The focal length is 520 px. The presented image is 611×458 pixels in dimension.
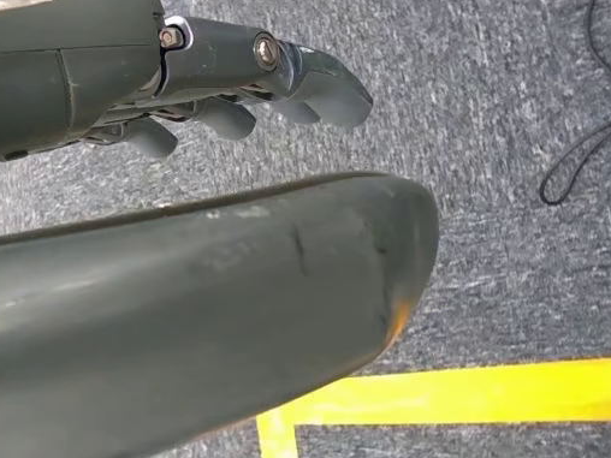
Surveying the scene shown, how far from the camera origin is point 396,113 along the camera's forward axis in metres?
0.609

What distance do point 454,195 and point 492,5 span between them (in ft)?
0.658

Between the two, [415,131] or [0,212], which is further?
[0,212]

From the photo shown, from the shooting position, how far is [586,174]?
0.535 meters

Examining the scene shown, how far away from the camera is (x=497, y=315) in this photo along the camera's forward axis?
0.556 m

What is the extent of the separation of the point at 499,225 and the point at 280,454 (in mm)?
372

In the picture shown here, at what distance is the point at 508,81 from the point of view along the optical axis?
567 millimetres

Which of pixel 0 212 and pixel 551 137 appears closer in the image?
pixel 551 137

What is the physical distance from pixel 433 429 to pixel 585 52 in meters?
0.408

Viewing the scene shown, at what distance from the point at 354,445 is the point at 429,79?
42.1 centimetres

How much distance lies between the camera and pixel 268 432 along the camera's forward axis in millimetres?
648

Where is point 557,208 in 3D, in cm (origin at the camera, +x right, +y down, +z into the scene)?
(24.1, -1.9, 54.3)

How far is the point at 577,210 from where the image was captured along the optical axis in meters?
0.536

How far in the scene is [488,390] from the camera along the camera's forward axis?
55.4 centimetres

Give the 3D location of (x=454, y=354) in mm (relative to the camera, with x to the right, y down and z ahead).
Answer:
(154, 133, 571)

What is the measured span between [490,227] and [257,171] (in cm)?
28.4

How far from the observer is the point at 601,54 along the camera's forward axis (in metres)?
0.538

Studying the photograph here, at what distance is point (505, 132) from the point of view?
1.855ft

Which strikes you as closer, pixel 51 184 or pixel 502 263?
pixel 502 263

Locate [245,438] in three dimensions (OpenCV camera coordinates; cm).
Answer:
(-7.8, 27.3, 66.2)

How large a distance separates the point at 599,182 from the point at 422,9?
0.258 meters
